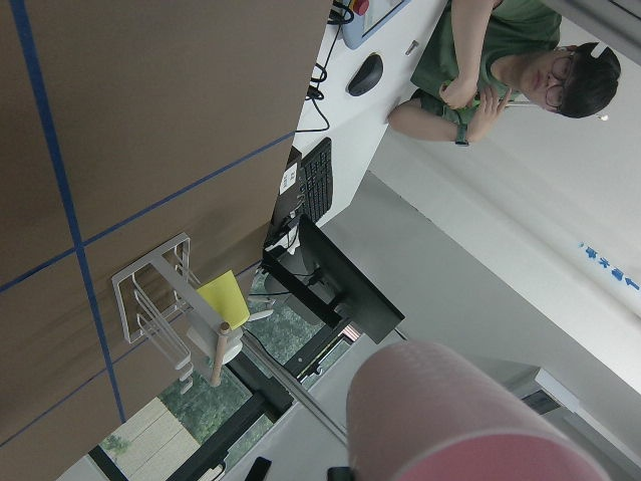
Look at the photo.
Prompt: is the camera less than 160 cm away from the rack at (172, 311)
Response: Yep

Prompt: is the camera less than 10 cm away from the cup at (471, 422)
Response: Nope

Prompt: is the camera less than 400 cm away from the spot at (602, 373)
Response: Yep

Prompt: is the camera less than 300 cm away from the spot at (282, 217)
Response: Yep

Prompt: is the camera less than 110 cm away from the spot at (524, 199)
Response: Nope

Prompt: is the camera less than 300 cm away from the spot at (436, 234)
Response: Yep

